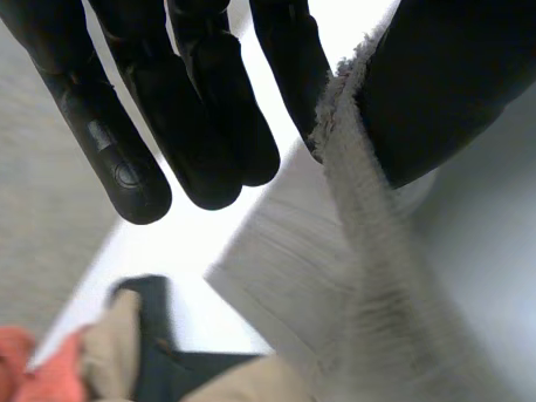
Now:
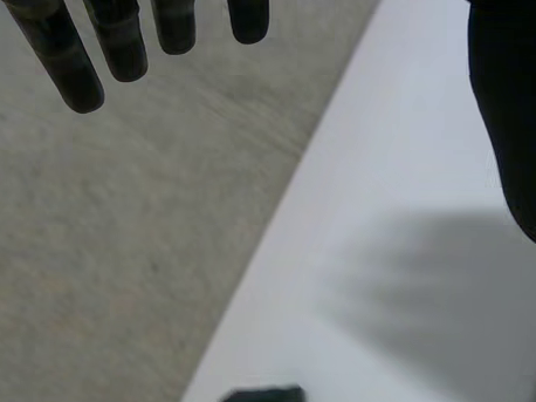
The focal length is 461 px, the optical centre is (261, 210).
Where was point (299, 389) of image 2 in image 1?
[164, 276]
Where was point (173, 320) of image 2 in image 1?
[67, 241]
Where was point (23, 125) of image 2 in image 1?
out of view
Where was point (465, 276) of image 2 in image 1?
[255, 218]
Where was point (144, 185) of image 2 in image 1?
[52, 135]
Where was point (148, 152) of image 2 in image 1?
[56, 110]
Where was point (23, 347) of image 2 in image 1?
out of view
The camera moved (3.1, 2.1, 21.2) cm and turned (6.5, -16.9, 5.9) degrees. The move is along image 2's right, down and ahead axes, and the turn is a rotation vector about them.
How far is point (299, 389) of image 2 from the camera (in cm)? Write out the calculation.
Match in image 1: (164, 276)
Lens distortion: small
Corrected for the turn = (164, 276) rotated by (-6.5, 16.9, -5.9) degrees = (311, 332)
Parallax in y = 332 - 389 = -57 px
Pixels from centre = 332 - 210 = 122 px
Depth = (focal length * move down - pixels from centre * move ahead) / parallax = (461 * 2.1 - 122 * 21.2) / (-57) = (968.1 - 2586.4) / (-57) = -1618.3 / (-57) = 28.4 cm
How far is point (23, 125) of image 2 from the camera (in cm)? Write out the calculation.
Match in image 1: out of view, so can't triangulate
Estimated depth ~ 49.4 cm
